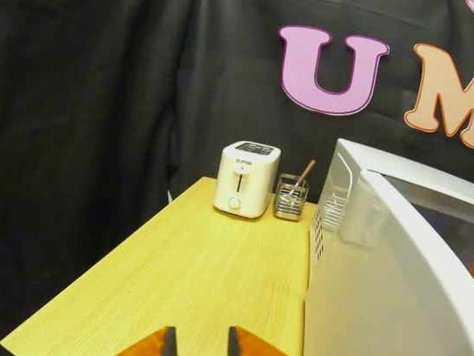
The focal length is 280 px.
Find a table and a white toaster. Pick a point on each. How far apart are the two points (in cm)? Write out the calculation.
Table: at (189, 265), depth ~ 45.0 cm
White toaster: at (246, 179), depth ~ 59.5 cm
Offset across the image ~ 21.2 cm
Depth offset = 59.5 - 45.0 = 14.5 cm
Straight-line distance = sqrt(offset across the image**2 + depth offset**2) = sqrt(21.2**2 + 14.5**2) = 25.7 cm
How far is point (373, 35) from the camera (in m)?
0.51
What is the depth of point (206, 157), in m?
0.87
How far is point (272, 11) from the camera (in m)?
0.62
